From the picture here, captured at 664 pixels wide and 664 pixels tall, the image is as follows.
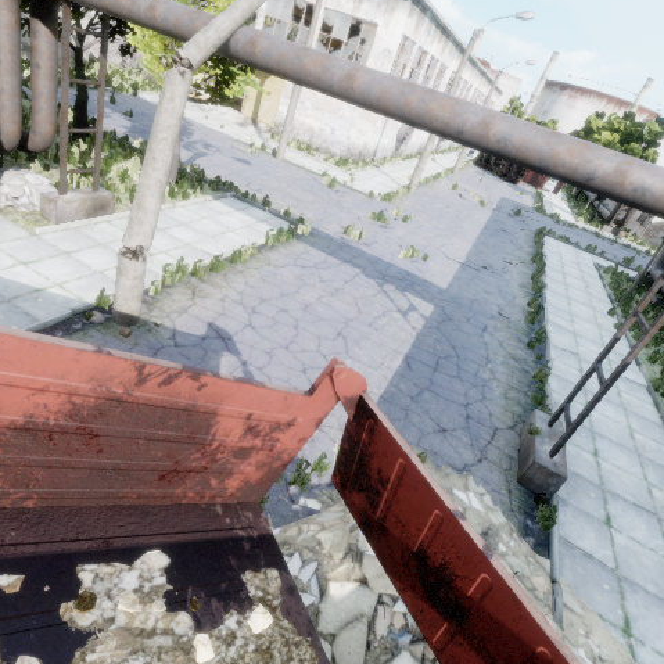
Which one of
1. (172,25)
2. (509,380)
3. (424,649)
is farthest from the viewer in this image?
(509,380)

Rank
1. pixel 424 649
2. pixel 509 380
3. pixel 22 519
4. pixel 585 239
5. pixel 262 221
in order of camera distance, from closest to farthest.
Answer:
pixel 22 519, pixel 424 649, pixel 509 380, pixel 262 221, pixel 585 239

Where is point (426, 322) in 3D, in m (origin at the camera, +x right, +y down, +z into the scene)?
(2.62, -0.31, 12.64)

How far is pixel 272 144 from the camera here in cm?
2707

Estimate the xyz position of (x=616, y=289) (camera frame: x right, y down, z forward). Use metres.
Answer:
(13.75, -2.16, 22.25)

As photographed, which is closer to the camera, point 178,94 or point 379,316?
point 178,94

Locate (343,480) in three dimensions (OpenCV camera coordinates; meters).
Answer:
(0.10, 1.55, 4.76)

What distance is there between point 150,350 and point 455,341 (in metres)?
7.88

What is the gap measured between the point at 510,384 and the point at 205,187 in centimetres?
1249

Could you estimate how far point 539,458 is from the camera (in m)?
8.06

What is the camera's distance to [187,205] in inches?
562

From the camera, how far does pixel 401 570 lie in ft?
13.4

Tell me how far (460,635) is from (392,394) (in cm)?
584

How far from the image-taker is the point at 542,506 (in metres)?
7.89

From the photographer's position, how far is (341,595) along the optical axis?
4788 millimetres

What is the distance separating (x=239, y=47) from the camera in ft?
23.8

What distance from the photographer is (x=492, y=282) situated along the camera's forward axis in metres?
17.6

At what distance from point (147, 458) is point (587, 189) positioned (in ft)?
21.4

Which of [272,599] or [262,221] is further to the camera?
[262,221]

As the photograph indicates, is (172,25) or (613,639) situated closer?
(613,639)

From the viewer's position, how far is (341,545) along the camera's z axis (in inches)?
209

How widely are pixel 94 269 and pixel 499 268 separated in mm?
15970

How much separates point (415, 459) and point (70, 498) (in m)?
2.60
